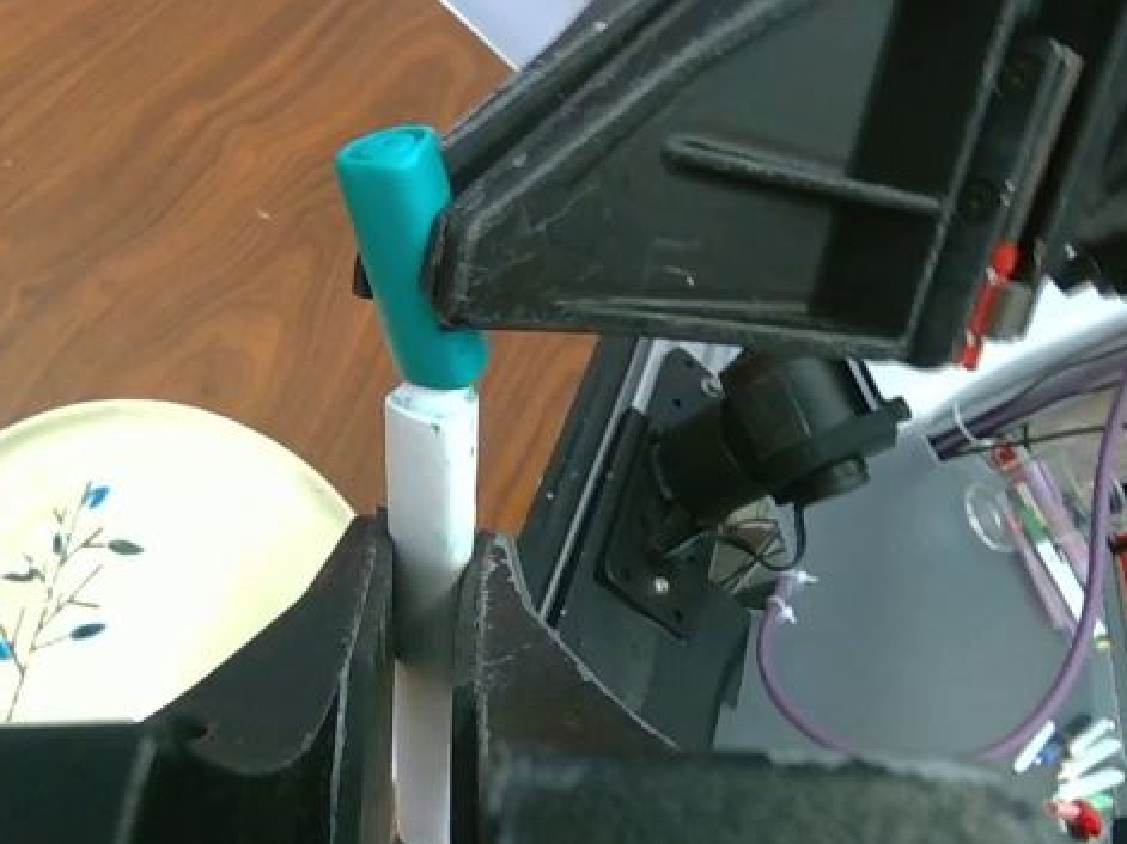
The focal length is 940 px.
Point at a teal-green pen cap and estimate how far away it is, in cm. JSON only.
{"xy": [415, 261], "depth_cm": 11.1}
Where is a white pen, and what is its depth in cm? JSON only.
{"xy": [434, 486], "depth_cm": 12.1}
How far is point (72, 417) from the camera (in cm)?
36.4
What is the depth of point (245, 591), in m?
0.380
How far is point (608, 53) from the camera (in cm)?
12.4
